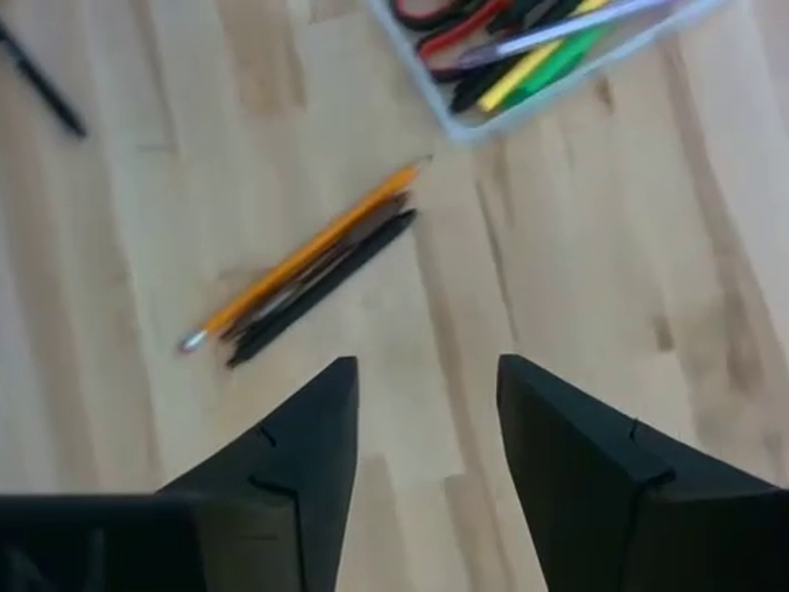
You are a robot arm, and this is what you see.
A curtain drawn sideways across the camera's view hides the orange pencil at pixel <311, 254> sooner than the yellow pen at pixel <539, 51>. Was it drawn from the left or right?
Answer: left
If the camera turned away from the yellow pen at pixel <539, 51> by mistake, from which edge of the view would the yellow pen at pixel <539, 51> leave, right or left?
Answer: right
Hand placement for shoving the black pen at pixel <329, 285> toward the gripper: right or left side of it, from the camera's view?
Answer: left
